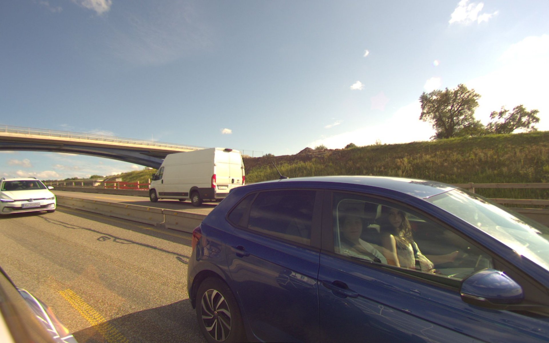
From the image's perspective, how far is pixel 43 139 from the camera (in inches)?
1700

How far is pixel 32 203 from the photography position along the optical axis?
11614 mm

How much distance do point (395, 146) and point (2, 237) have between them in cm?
5120

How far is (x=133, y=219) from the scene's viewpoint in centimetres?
907

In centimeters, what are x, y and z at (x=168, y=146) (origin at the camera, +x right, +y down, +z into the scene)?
(-2134, -496, 5978)

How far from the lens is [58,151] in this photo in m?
50.6

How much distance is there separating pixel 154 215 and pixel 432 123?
6717 centimetres

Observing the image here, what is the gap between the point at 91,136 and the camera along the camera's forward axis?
48355 mm

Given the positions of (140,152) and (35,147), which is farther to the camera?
(140,152)

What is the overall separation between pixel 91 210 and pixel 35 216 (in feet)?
6.32

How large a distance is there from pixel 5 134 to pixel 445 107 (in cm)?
7387

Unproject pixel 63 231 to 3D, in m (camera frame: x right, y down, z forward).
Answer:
(-5.68, 1.62, 7.82)

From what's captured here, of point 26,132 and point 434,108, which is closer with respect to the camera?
point 26,132

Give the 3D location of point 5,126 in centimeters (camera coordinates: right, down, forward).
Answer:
(-3710, -597, 3989)

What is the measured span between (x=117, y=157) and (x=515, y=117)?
72272 mm

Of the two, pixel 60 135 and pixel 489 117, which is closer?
pixel 60 135

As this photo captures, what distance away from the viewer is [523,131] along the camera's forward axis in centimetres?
3984

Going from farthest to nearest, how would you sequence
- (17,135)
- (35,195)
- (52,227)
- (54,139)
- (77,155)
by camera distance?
(77,155) → (54,139) → (17,135) → (35,195) → (52,227)

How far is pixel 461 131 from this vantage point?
204 ft

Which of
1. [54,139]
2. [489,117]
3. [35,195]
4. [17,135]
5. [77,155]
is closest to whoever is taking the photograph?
[35,195]

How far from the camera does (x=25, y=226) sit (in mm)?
8881

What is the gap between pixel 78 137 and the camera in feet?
156

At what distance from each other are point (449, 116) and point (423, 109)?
22.4 feet
